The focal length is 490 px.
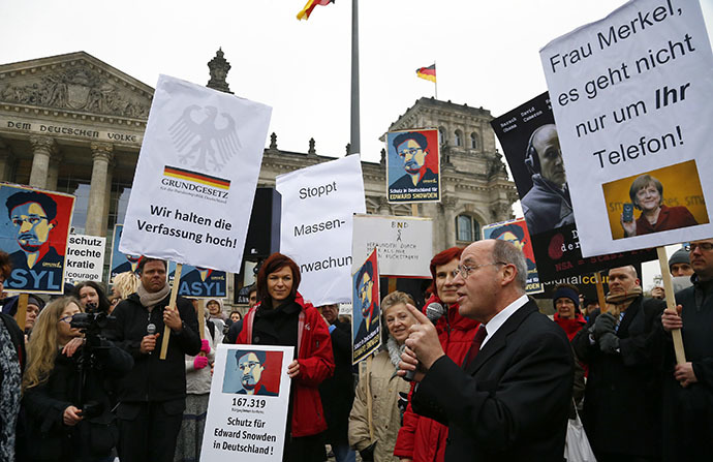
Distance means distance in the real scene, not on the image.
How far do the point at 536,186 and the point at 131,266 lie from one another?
33.4 feet

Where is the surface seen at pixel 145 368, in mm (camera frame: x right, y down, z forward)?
(-1805, 1174, 4172)

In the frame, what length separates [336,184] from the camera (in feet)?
20.3

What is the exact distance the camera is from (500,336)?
85.9 inches

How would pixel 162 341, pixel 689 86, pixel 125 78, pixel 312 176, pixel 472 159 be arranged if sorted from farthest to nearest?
pixel 472 159 → pixel 125 78 → pixel 312 176 → pixel 162 341 → pixel 689 86

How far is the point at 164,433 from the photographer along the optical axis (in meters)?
4.09

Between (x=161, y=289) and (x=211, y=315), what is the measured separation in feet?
15.7

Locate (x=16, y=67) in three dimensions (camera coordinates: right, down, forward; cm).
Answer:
(-1993, -955, 2858)

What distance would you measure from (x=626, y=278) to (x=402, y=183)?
3.63 metres

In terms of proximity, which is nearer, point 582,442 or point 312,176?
point 582,442

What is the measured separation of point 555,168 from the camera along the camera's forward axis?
15.5 feet

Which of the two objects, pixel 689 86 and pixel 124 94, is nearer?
pixel 689 86

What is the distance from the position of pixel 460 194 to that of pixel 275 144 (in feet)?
51.4

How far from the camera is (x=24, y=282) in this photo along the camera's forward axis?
22.1ft

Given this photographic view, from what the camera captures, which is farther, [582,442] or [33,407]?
[582,442]

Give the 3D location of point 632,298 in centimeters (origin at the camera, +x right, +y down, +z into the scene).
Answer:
(238, 58, 421)

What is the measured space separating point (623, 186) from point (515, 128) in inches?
67.8

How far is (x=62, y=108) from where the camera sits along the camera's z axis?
29281mm

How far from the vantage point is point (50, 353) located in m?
3.57

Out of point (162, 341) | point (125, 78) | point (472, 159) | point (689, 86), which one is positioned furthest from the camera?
point (472, 159)

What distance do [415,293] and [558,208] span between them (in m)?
2.17

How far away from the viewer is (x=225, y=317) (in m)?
10.4

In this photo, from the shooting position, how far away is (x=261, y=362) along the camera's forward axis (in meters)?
3.68
